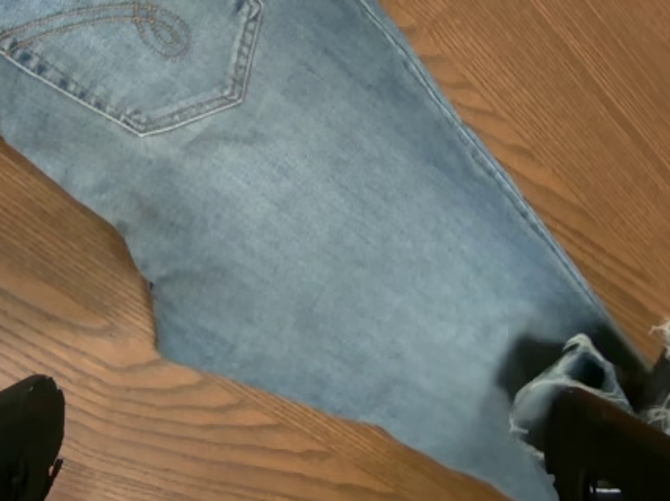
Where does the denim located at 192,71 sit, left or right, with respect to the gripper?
left
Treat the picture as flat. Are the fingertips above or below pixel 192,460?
Above
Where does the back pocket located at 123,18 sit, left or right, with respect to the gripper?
left
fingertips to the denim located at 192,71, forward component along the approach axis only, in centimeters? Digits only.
24.9
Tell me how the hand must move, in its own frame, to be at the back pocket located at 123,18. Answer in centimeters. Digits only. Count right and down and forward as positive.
-10.7, -5.1, 24.5
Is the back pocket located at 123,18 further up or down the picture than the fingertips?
Up
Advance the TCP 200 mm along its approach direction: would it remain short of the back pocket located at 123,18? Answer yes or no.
Yes
